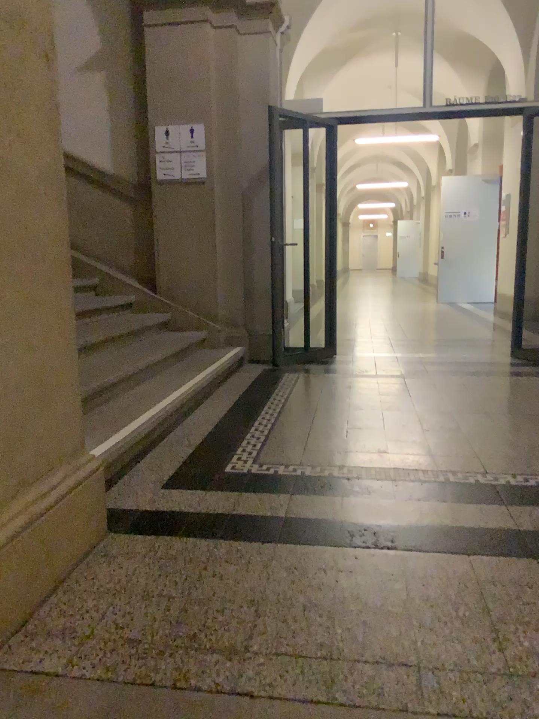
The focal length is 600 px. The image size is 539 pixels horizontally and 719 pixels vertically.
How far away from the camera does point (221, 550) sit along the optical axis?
1897 mm

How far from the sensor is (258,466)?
2648 millimetres

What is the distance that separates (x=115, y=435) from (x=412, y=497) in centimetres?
129

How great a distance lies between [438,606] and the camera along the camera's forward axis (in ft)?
5.13

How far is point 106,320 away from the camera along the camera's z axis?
434 centimetres

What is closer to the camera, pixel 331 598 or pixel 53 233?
pixel 331 598

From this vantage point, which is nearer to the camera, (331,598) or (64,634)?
(64,634)

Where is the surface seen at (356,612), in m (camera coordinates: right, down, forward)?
(0.23, 0.68, 1.54)

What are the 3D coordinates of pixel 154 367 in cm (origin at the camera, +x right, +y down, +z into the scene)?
(-76, 11, 399)

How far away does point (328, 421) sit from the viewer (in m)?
3.34

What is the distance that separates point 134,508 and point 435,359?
3.32m

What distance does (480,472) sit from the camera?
2527 millimetres

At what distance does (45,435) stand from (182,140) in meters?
3.85

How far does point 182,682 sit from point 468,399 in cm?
284

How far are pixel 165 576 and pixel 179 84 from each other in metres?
4.25

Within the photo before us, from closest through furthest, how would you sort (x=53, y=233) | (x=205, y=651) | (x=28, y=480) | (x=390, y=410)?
(x=205, y=651)
(x=28, y=480)
(x=53, y=233)
(x=390, y=410)

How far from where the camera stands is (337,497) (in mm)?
2299

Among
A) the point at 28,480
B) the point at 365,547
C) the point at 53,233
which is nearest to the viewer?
the point at 28,480

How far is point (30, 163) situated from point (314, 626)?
142cm

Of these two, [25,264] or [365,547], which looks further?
[365,547]

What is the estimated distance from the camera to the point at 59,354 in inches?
70.5

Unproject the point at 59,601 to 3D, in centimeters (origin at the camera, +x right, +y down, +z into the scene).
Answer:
(-57, 68, 161)

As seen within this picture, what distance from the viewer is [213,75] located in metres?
4.91
